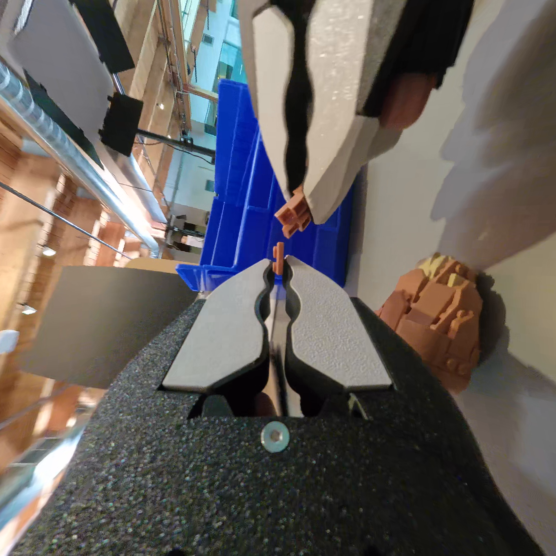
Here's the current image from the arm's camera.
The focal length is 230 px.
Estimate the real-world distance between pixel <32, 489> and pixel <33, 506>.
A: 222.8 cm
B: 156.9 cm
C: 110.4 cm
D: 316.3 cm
B
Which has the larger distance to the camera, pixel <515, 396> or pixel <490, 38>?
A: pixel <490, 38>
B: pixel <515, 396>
A
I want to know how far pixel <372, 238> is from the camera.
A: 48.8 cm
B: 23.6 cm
B
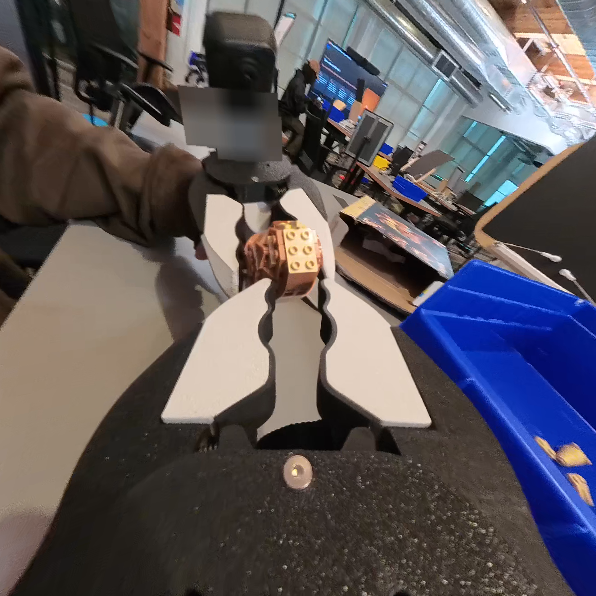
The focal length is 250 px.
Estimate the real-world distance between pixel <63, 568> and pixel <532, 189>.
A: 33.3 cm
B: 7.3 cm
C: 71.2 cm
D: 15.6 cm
C
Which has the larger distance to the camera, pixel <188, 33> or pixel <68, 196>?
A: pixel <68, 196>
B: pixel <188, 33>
B
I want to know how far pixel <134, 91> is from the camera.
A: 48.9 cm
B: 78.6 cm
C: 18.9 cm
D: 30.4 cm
A
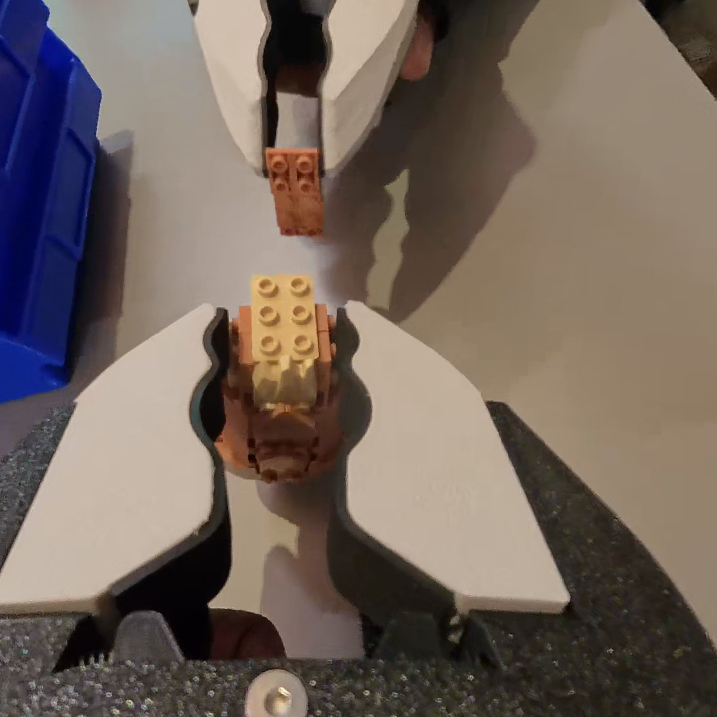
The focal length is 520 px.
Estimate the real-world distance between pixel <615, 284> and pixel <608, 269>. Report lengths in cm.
0.7 cm
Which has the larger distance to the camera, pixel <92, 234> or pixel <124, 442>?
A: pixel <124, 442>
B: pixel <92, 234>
B
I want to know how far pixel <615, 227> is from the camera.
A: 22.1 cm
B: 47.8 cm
A
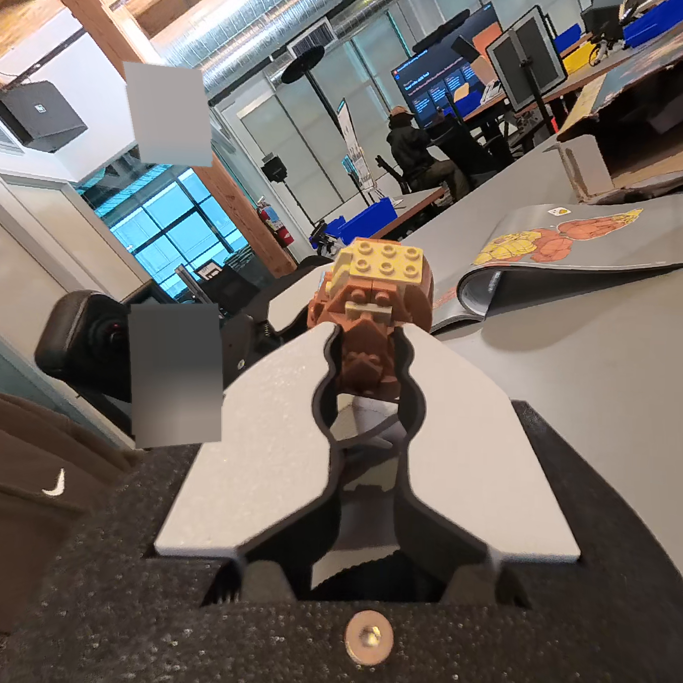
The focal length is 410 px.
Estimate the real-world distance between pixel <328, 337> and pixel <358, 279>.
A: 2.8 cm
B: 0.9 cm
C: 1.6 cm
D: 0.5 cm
A
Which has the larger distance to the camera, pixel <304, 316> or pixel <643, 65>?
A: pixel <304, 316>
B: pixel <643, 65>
B
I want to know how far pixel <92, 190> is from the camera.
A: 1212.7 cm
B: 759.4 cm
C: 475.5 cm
C
